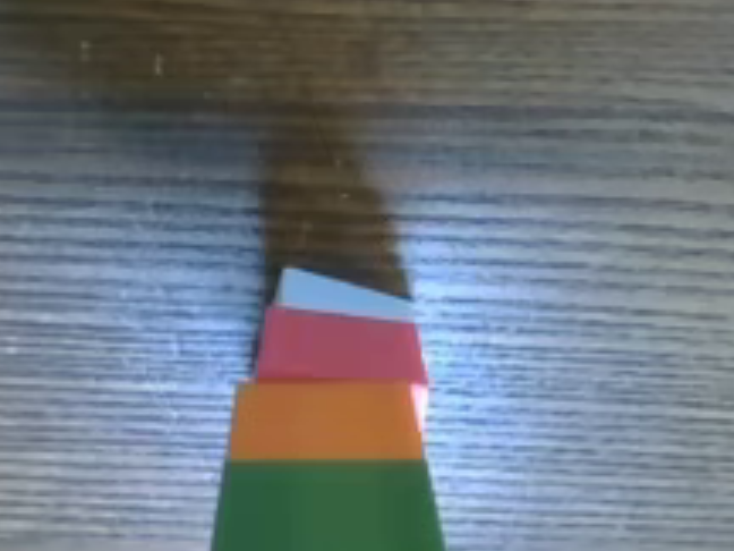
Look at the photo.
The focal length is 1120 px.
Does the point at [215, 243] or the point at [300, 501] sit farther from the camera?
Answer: the point at [215, 243]
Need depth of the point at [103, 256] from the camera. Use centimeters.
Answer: around 21.0cm
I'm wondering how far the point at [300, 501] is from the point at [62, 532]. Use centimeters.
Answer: around 11.5cm
